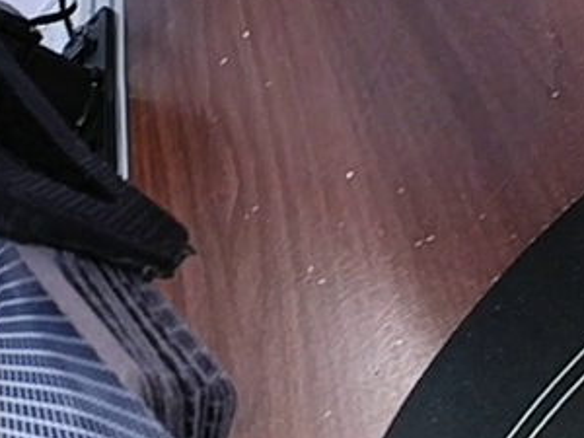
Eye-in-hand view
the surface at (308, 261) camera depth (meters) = 0.316
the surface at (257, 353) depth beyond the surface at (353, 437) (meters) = 0.049
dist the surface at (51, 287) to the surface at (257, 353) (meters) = 0.221
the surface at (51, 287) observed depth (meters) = 0.106
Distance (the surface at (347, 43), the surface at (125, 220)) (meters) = 0.250
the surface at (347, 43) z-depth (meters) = 0.342
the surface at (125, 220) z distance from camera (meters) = 0.118
